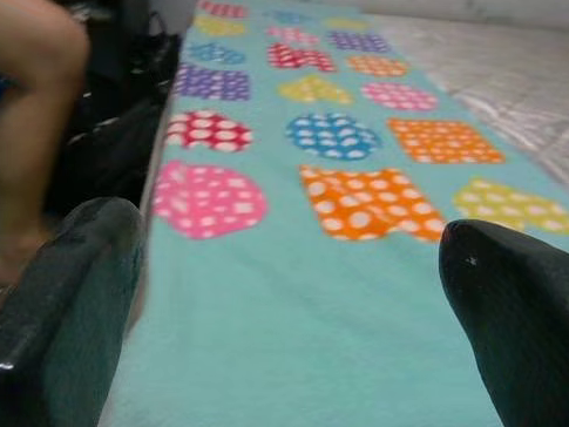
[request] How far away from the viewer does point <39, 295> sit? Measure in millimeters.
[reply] about 63 millimeters
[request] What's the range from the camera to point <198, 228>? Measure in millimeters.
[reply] about 439 millimeters
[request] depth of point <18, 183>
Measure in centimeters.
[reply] about 81.7 centimeters
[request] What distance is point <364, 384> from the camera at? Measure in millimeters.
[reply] about 317 millimeters
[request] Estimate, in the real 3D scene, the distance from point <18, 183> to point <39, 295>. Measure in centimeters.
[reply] about 87.1 centimeters
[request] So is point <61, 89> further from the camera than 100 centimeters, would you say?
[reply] no
